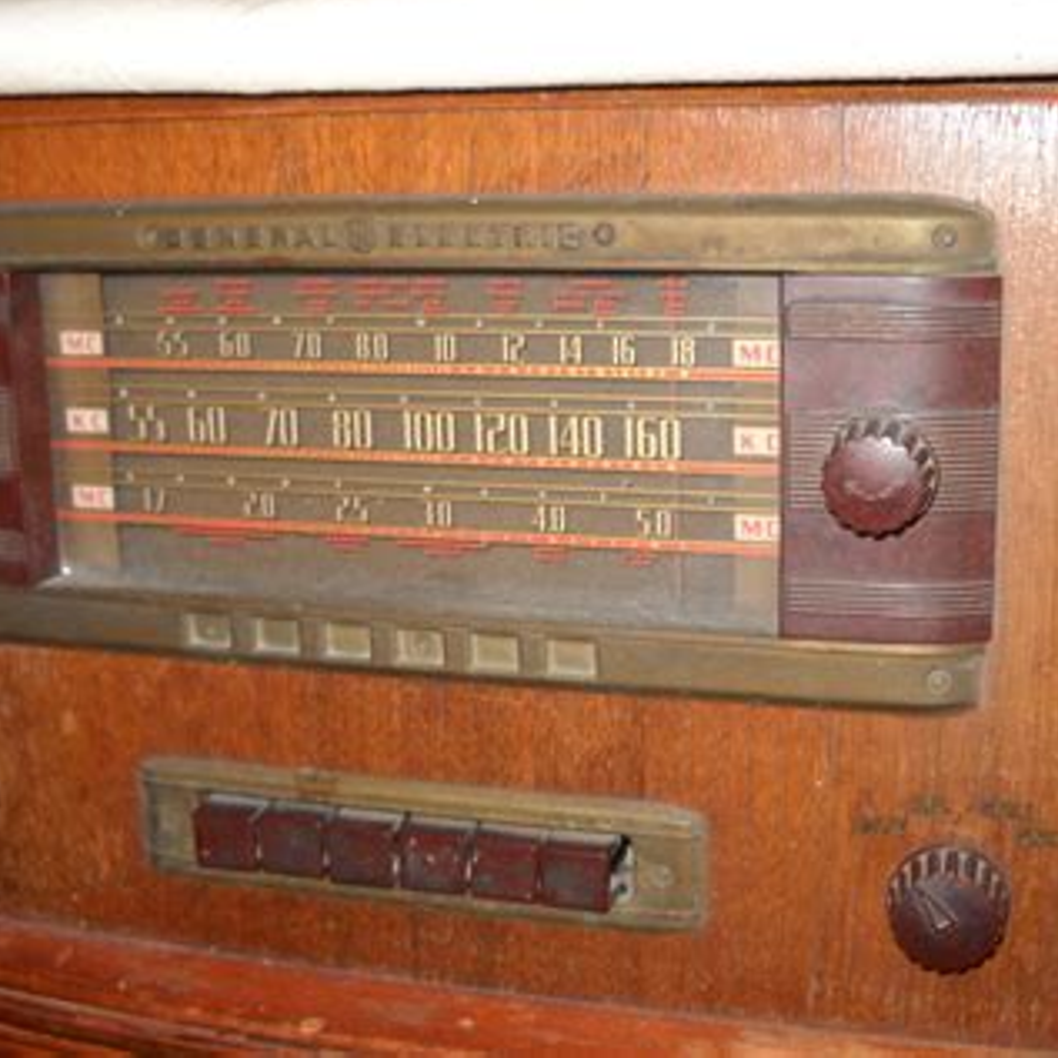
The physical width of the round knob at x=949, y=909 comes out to 3.1 cm.
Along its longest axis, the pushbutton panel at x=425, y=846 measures 14.6 cm.
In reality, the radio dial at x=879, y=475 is 2.9 cm wide.
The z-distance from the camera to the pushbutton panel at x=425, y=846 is 69.9 cm.
